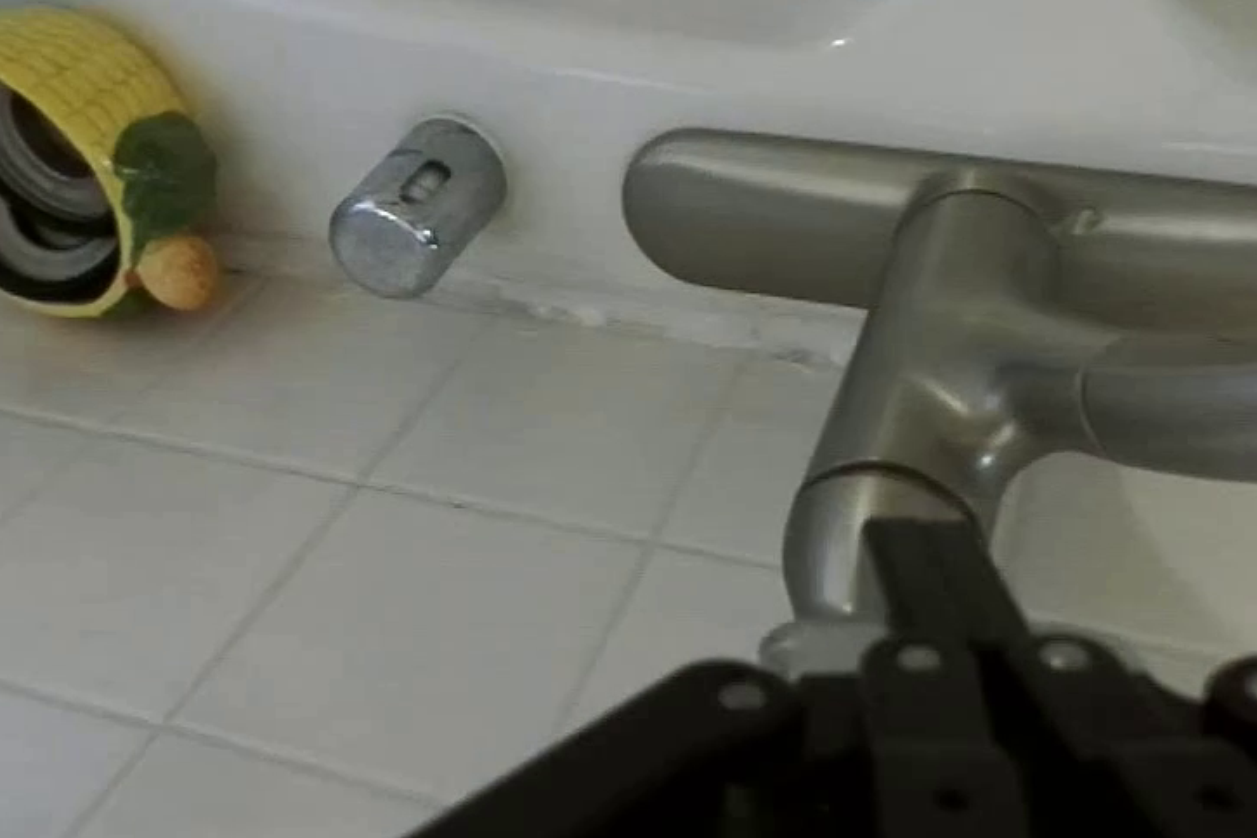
### Lit by the same flash from equal distance, which of the yellow corn-shaped holder at [39, 77] or the metal cap at [422, 209] would block less of the light?
the metal cap

### If the camera had to face the metal cap at [422, 209] squarely, which way would it rotate, right or left?
left

